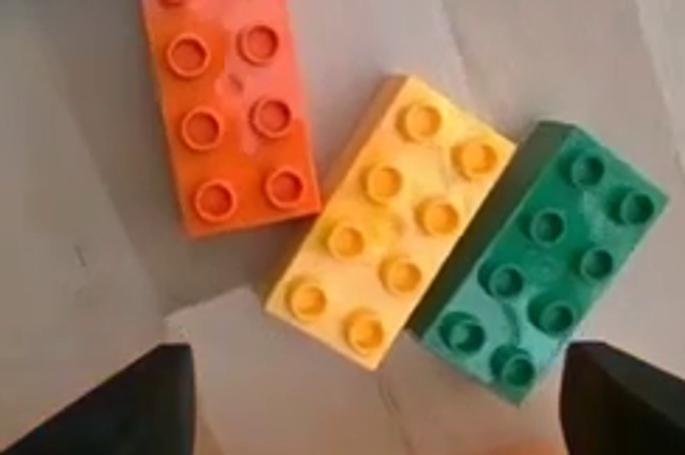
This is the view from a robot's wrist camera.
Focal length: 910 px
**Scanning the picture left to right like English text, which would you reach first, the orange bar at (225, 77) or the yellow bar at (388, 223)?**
the orange bar

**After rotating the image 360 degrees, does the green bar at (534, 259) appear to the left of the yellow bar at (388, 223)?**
no

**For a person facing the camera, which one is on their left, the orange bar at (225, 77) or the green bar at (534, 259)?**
the green bar

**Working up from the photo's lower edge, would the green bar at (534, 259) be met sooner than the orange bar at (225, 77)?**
yes

